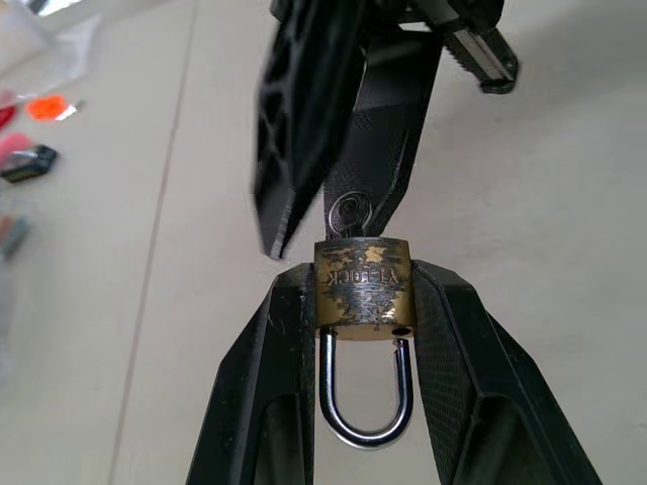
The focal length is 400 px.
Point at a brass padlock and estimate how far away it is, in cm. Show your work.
Position in the image: (365, 290)
Opposite edges: (364, 237), (365, 339)
Size in pixels = √((365 − 364)² + (339 − 237)²) = 102 px
Real size ≈ 2.4 cm
Distance from the camera = focal length × real size / size in pixels = 400 × 2.4 / 102 = 9.4 cm
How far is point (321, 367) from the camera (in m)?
0.090
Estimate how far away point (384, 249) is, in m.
0.095
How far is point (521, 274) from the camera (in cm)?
18.4
